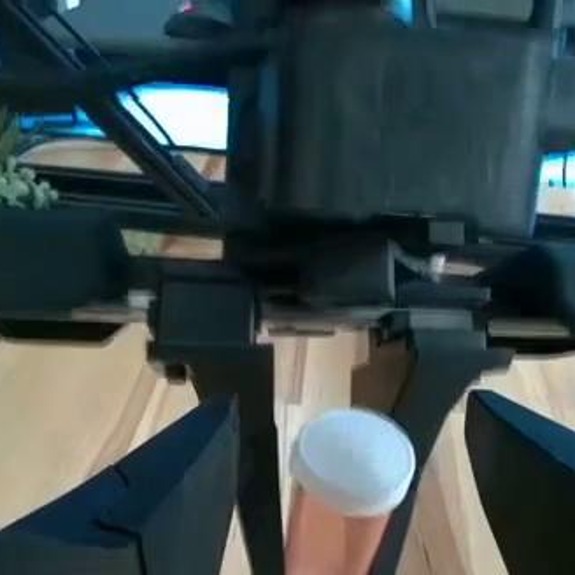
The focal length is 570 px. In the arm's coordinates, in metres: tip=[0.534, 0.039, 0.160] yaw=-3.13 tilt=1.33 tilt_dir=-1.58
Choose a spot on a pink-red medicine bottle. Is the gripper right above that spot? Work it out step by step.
Pink-red medicine bottle: at (328, 572)
Going straight down, the gripper lands at: (348, 493)
Offset right in the picture ≈ -0.001 m
Offset up in the picture ≈ 0.001 m
Picture right, in the arm's axes = (cos(yaw), sin(yaw)) = (cos(-3.13), sin(-3.13)) = (-1.000, -0.012)
Picture up, in the arm's axes = (-sin(yaw), cos(yaw)) = (0.012, -1.000)
Move = offset right × picture right + offset up × picture up = -0.001 × (-1.000, -0.012) + 0.001 × (0.012, -1.000) = (0.001, -0.001) m
New position = tip + move = (0.534, 0.039) + (0.001, -0.001) = (0.535, 0.038) m
Length of the move = √(0.001² + (-0.001)²) = 0.001 m
Lined up (within 0.02 m)? 0.001 < 0.02, so yes
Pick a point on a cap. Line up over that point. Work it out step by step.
Cap: at (349, 460)
Going straight down, the gripper lands at: (348, 493)
Offset right in the picture ≈ 0.000 m
Offset up in the picture ≈ 0.005 m
Picture right, in the arm's axes = (cos(yaw), sin(yaw)) = (cos(-3.13), sin(-3.13)) = (-1.000, -0.012)
Picture up, in the arm's axes = (-sin(yaw), cos(yaw)) = (0.012, -1.000)
Move = offset right × picture right + offset up × picture up = 0.000 × (-1.000, -0.012) + 0.005 × (0.012, -1.000) = (0.000, -0.005) m
New position = tip + move = (0.534, 0.039) + (0.000, -0.005) = (0.534, 0.034) m
Length of the move = √(0.000² + (-0.005)²) = 0.005 m
Lined up already (within 0.02 m)? 0.005 < 0.02, so yes
